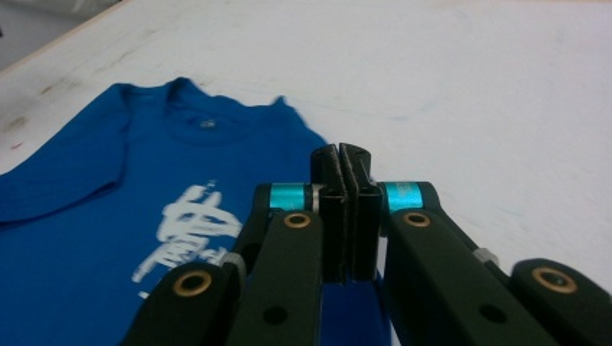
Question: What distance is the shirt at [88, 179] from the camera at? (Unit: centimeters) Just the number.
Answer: 25.9

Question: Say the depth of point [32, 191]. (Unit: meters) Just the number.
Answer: 0.264

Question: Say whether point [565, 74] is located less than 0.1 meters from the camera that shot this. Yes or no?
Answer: No.

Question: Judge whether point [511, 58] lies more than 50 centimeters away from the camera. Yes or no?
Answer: No.

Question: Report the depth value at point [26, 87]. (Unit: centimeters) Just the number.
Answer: 42.7

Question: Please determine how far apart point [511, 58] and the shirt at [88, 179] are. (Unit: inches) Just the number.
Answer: 14.3

